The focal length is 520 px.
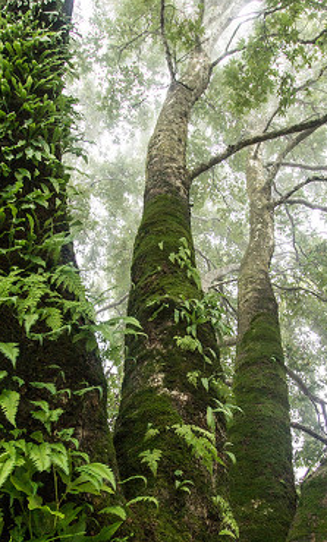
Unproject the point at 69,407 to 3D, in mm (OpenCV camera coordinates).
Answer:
(-441, 653, 2412)

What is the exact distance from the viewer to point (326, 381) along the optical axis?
11190 mm

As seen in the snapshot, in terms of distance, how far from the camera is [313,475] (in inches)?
139

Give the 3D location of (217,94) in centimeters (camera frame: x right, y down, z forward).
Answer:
(157, -467, 1552)

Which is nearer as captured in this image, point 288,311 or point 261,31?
point 261,31

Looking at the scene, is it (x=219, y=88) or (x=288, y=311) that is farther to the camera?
(x=219, y=88)

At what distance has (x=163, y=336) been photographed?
3431mm

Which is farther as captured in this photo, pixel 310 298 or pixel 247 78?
pixel 310 298

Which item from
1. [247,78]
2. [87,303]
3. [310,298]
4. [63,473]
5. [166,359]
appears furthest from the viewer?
[310,298]

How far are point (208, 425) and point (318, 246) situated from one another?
8.79 m

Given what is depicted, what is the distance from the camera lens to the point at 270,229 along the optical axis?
290 inches

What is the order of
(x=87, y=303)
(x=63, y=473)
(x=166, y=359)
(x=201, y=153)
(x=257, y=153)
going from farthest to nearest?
(x=201, y=153) > (x=257, y=153) > (x=166, y=359) > (x=87, y=303) > (x=63, y=473)

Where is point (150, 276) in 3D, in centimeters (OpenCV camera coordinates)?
(-9, 6, 391)

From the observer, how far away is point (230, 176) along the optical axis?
16.9m

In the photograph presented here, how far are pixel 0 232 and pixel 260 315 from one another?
3336 mm

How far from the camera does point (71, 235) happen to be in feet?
9.95

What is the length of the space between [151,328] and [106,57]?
34.7 ft

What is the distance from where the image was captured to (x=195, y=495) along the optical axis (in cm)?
255

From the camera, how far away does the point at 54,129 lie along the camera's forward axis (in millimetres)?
3472

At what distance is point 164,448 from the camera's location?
2.69 metres

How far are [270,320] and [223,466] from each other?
9.35ft

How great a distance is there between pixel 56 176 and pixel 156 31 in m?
6.51

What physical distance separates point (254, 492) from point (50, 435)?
209cm
